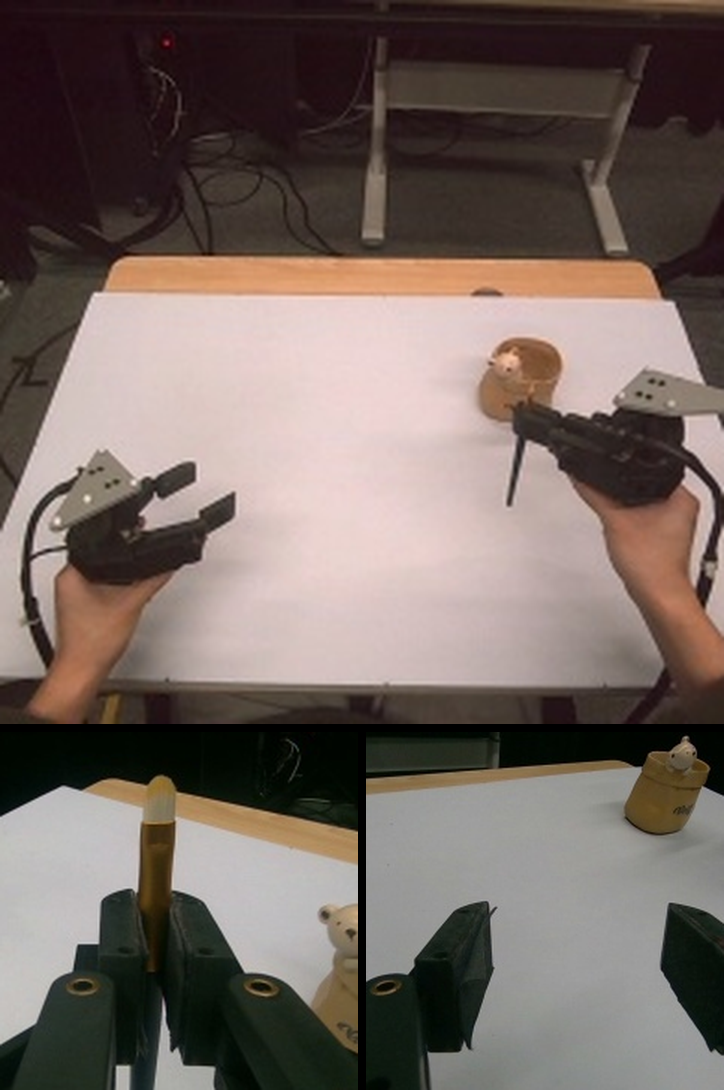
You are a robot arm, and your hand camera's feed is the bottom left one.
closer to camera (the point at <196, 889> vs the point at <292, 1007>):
the point at <292, 1007>
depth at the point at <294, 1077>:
2.1 in
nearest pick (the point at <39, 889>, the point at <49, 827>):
the point at <39, 889>
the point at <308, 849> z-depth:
18.7 in
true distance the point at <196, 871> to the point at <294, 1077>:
14.7 in
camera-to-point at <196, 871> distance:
16.7 in
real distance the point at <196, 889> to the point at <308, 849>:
6.1 in
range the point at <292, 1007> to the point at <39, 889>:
15.4 in
